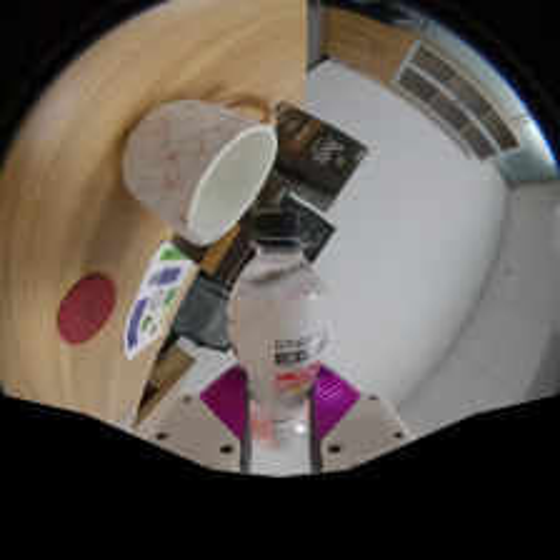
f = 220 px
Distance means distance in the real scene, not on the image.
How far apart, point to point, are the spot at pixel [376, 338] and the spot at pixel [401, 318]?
~0.26 m

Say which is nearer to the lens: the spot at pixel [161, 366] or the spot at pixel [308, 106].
the spot at pixel [161, 366]

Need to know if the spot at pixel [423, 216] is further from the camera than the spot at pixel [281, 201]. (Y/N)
Y

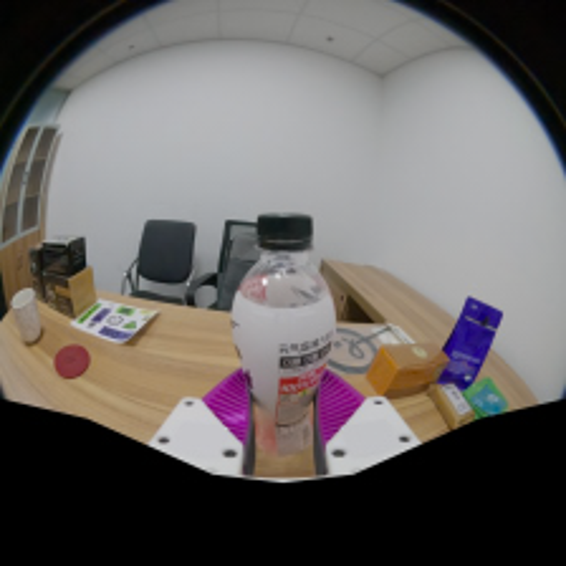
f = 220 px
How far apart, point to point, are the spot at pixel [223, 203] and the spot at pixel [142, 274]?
~0.73 m

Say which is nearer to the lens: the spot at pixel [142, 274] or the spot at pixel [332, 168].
the spot at pixel [142, 274]

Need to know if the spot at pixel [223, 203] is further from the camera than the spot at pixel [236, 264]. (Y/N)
Y

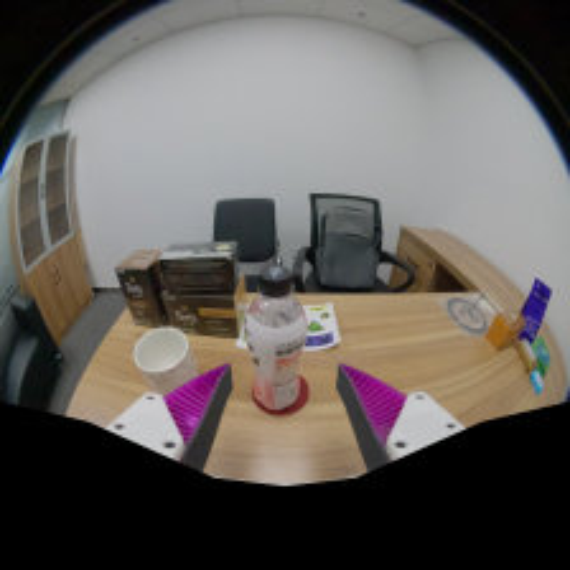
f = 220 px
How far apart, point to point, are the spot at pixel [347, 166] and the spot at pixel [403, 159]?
~0.47 m

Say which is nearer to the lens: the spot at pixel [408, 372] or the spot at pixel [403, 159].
the spot at pixel [408, 372]

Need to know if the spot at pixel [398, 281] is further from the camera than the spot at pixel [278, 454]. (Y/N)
Y

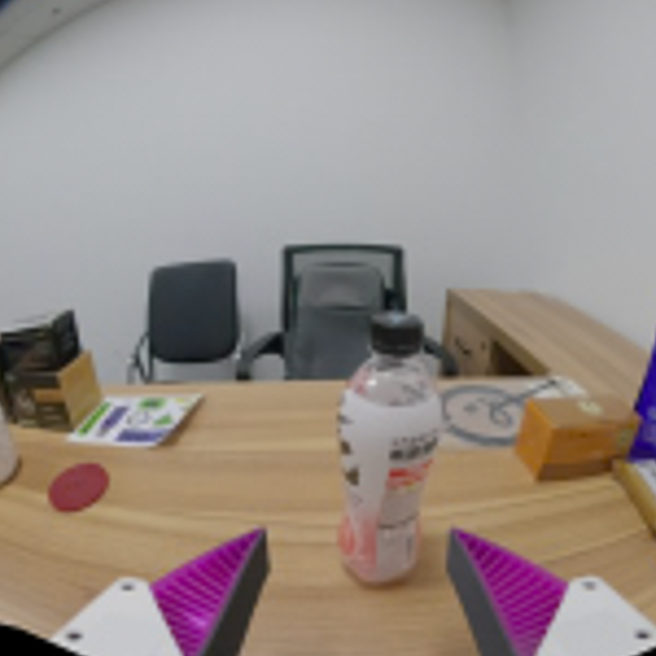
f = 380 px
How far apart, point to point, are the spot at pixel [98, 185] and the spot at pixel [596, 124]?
~2.09 m

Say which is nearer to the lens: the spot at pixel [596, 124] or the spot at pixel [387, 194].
the spot at pixel [596, 124]

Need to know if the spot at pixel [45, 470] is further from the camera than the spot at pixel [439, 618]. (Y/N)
Y

